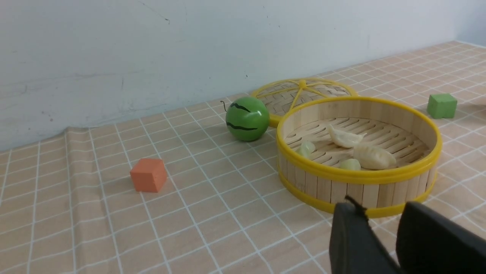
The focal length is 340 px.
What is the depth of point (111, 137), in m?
0.656
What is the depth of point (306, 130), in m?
0.550
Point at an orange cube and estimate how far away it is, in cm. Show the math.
Position in the image: (147, 172)
Endpoints: (130, 175), (166, 175)
Span in the image = 166 - 130 = 36 px
Real span ≈ 5.2 cm
Distance from the camera = focal length * real span / span in the image = 340 * 5.2 / 36 = 49.1 cm
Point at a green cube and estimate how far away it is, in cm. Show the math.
Position in the image: (442, 102)
Endpoints: (441, 93), (442, 117)
Span in the image = sqrt((442 - 441)^2 + (117 - 93)^2) = 24 px
Real span ≈ 4.3 cm
Distance from the camera = focal length * real span / span in the image = 340 * 4.3 / 24 = 60.9 cm
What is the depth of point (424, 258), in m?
0.096
